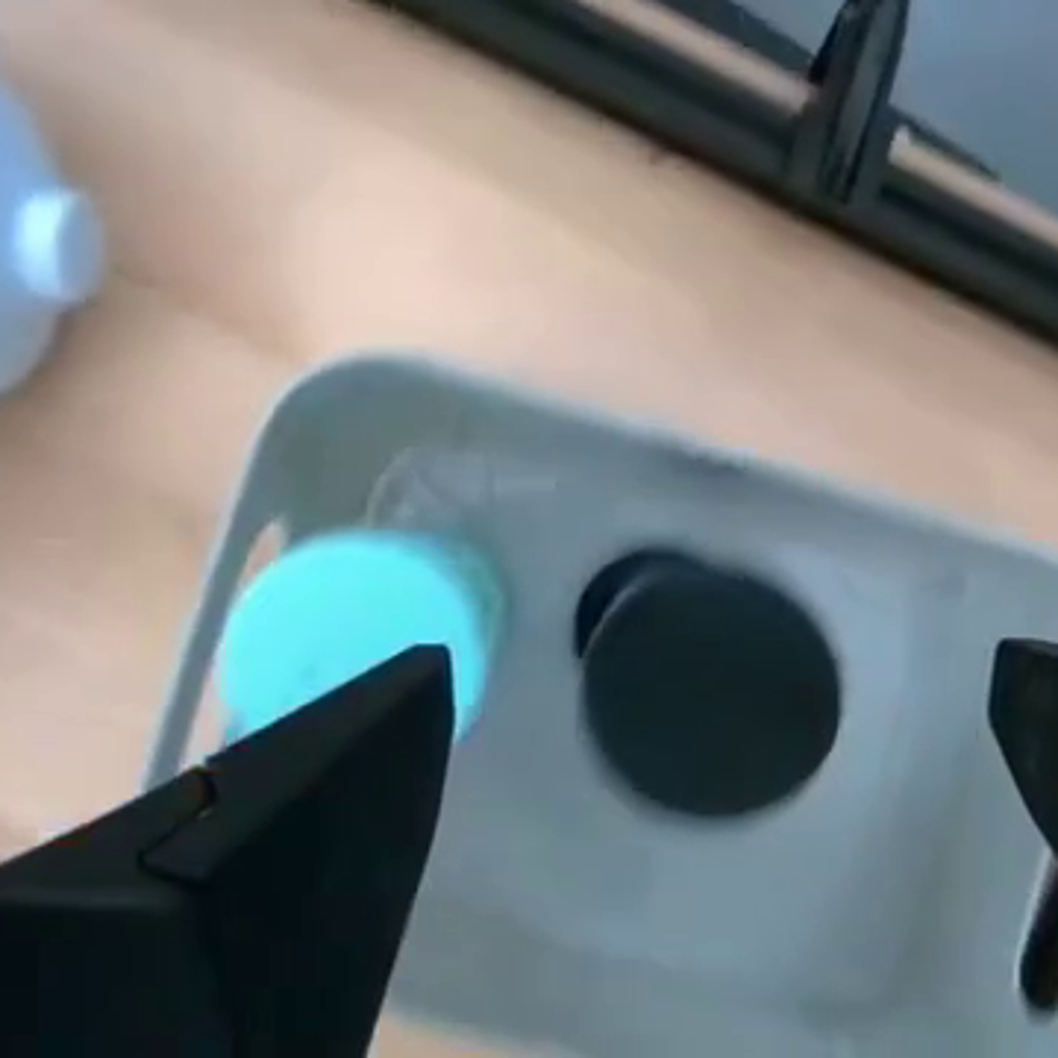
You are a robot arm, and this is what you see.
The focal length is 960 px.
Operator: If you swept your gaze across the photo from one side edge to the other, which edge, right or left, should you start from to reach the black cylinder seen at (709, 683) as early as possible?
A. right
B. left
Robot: A
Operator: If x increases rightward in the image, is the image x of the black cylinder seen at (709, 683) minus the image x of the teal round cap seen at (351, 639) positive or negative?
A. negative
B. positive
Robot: B
